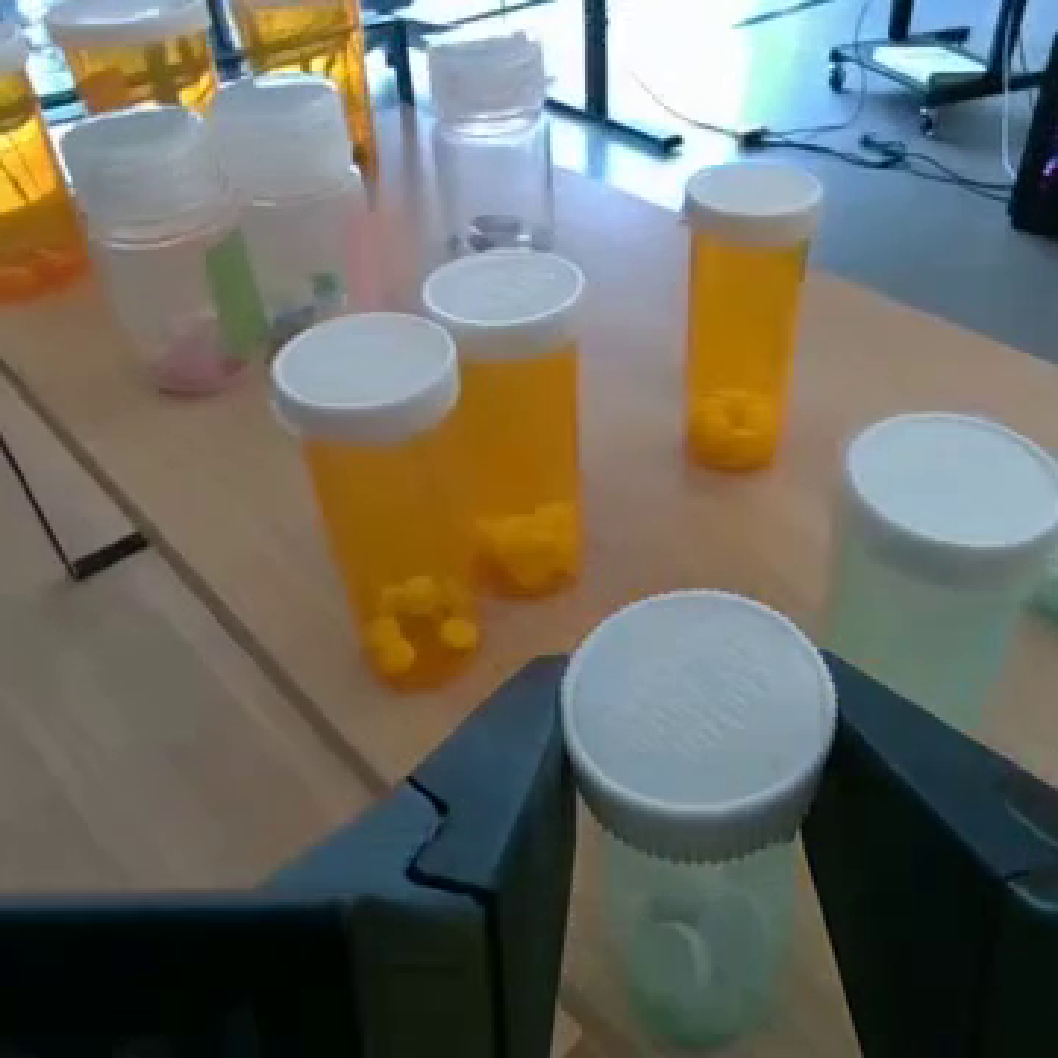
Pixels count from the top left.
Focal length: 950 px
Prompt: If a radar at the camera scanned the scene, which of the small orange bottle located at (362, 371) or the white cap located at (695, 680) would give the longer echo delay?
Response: The small orange bottle.

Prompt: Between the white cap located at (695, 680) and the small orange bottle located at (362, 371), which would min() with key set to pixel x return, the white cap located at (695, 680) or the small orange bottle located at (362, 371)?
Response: The small orange bottle.

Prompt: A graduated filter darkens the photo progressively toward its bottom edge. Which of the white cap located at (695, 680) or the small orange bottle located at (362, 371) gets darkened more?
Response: The white cap.

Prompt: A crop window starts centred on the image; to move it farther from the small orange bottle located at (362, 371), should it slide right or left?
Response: Right.

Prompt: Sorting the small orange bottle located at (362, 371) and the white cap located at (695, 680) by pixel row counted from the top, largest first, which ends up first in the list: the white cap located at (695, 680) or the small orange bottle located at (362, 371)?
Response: The white cap.

